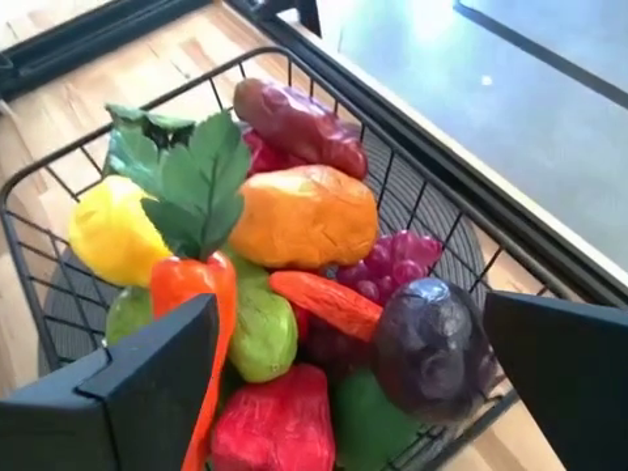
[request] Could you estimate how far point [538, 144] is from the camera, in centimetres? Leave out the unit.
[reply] 145.0
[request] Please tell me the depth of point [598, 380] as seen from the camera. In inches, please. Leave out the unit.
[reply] 2.8
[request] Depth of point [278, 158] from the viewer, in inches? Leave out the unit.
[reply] 11.6
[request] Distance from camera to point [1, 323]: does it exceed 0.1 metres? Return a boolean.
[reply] True
